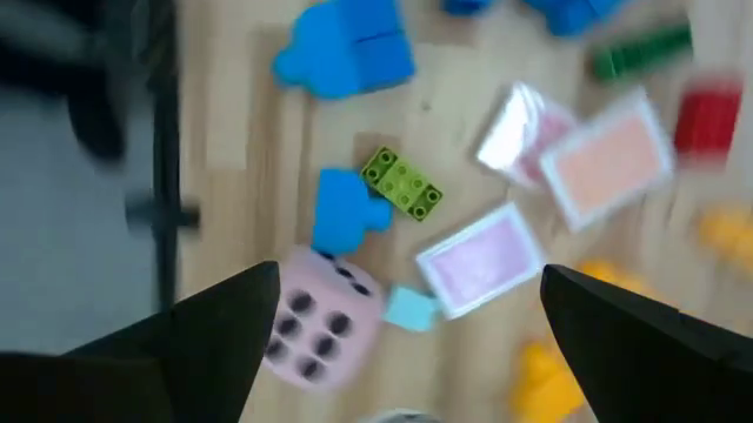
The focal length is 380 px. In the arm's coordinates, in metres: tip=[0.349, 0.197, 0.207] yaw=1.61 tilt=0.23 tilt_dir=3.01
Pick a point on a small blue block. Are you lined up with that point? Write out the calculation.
Small blue block: at (347, 212)
Going straight down, the gripper lands at: (381, 205)
Error right in the picture ~ -0.025 m
Error up in the picture ~ -0.005 m
Picture right, in the arm's axes = (cos(yaw), sin(yaw)) = (cos(1.61), sin(1.61)) = (-0.039, 0.999)
Picture up, in the arm's axes = (-sin(yaw), cos(yaw)) = (-0.999, -0.039)
Move = error right * picture right + error up * picture up = -0.025 * (-0.039, 0.999) + (-0.005) * (-0.999, -0.039) = (0.006, -0.025) m
New position = tip + move = (0.349, 0.197) + (0.006, -0.025) = (0.355, 0.172) m
Distance to move = sqrt(0.006**2 + (-0.025)**2) = 0.026 m
Lined up (within 0.02 m)? 0.026 >= 0.02, so no
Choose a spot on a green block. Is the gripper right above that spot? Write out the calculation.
Green block: at (400, 186)
Going straight down, the gripper lands at: (381, 205)
Error right in the picture ~ 0.016 m
Error up in the picture ~ 0.014 m
Picture right, in the arm's axes = (cos(yaw), sin(yaw)) = (cos(1.61), sin(1.61)) = (-0.039, 0.999)
Picture up, in the arm's axes = (-sin(yaw), cos(yaw)) = (-0.999, -0.039)
Move = error right * picture right + error up * picture up = 0.016 * (-0.039, 0.999) + 0.014 * (-0.999, -0.039) = (-0.015, 0.015) m
New position = tip + move = (0.349, 0.197) + (-0.015, 0.015) = (0.334, 0.212) m
Distance to move = sqrt((-0.015)**2 + 0.015**2) = 0.021 m
Lined up (within 0.02 m)? 0.021 >= 0.02, so no
